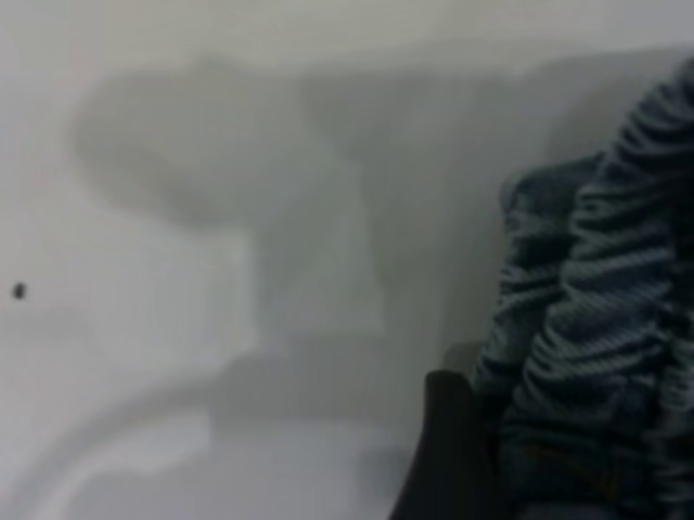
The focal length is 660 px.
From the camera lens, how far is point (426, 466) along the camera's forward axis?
0.093m

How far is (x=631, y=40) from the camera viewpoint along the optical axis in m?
0.134

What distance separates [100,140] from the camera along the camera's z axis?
12.8 cm

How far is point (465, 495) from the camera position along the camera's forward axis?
0.086 metres

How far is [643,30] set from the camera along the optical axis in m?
0.134

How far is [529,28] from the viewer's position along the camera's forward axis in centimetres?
13.3

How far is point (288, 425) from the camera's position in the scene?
13.2 centimetres

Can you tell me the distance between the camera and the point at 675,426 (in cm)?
11.2

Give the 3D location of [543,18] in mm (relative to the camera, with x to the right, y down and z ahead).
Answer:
(38, -50, 133)

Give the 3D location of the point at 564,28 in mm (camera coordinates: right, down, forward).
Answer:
(42, -48, 133)

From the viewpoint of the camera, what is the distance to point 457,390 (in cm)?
11.5

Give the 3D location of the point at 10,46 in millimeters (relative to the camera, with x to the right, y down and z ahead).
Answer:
(-65, -42, 126)
